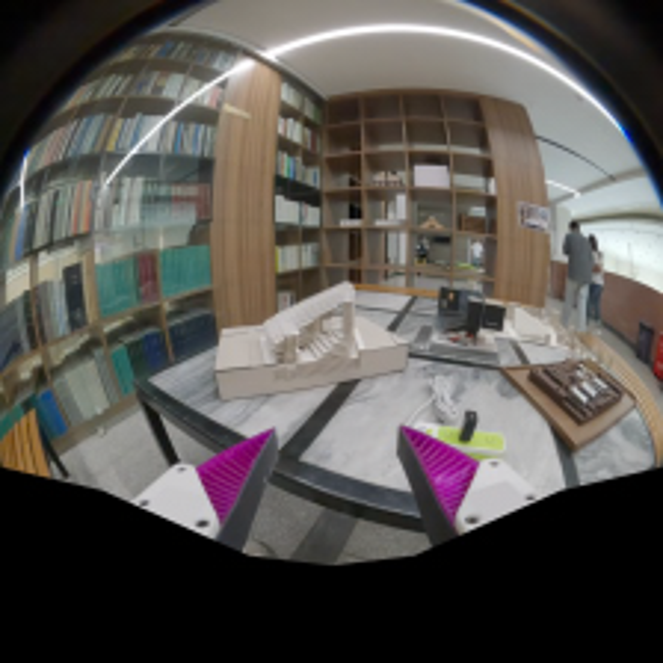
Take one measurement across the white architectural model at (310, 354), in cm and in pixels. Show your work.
Actual span ≈ 22.6 cm
Edge pixels: (300, 303), (316, 384)
Span in pixels = √((316 − 300)² + (384 − 303)²) = 83 px
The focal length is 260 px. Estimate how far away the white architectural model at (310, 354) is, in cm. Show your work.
Distance = focal length × actual span ÷ span in pixels = 260 × 22.6 ÷ 83 = 70.8 cm
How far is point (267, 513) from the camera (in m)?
0.70
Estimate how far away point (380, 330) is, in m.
0.87
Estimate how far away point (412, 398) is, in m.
0.63
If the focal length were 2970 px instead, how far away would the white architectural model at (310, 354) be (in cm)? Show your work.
Distance = focal length × actual span ÷ span in pixels = 2970 × 22.6 ÷ 83 = 808.7 cm
